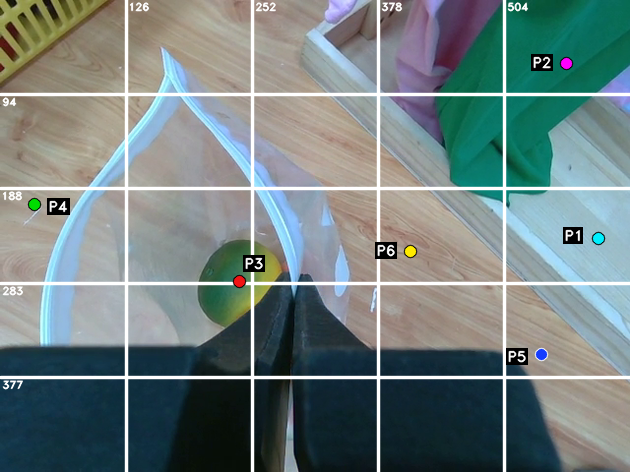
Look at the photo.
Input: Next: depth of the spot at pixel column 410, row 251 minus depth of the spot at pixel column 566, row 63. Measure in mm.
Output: Estimated 105 mm.
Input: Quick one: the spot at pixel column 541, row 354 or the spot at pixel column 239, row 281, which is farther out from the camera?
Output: The spot at pixel column 541, row 354, by depth.
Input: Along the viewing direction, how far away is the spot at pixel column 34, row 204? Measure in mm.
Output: Roughly 369 mm.
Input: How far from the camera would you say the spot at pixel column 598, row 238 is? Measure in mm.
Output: Estimated at 462 mm.
